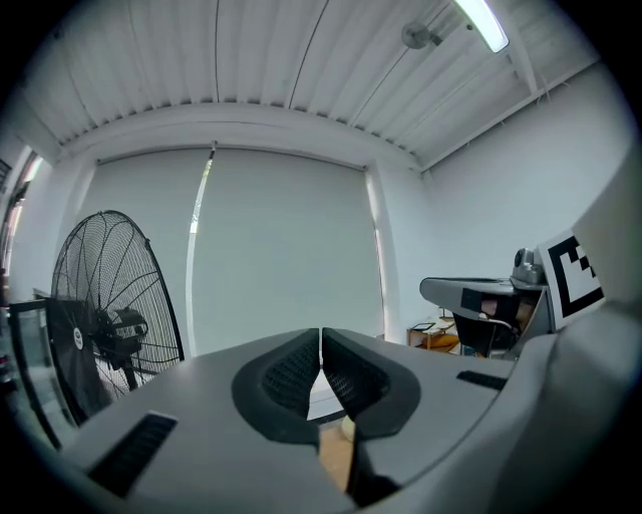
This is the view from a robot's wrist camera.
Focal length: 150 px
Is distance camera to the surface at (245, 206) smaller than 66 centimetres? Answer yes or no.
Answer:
no
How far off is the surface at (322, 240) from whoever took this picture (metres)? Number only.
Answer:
1.506
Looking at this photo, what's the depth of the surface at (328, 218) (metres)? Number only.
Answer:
1.583
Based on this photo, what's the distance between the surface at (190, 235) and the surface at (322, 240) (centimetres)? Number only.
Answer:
122.7
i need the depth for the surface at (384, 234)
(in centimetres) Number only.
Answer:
167.3
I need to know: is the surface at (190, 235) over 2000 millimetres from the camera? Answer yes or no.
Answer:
no
